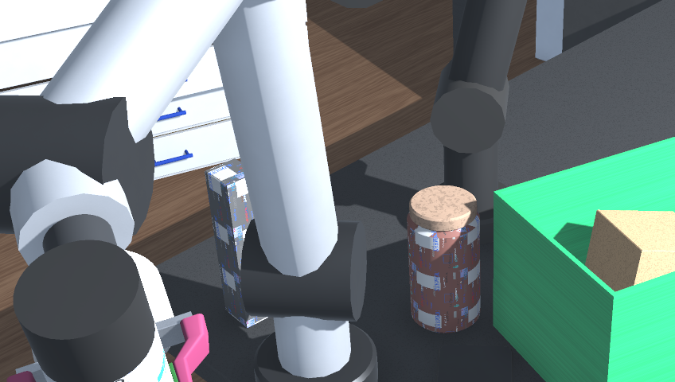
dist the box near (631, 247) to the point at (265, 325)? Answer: About 40.8 centimetres.
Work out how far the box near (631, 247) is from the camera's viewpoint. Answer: The depth is 105.4 centimetres.
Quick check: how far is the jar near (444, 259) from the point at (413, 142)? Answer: approx 44.7 centimetres
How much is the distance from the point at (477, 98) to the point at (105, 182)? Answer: Approximately 61.6 centimetres.
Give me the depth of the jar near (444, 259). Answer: Depth: 112.1 centimetres.
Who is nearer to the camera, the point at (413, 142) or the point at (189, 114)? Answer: That would be the point at (413, 142).
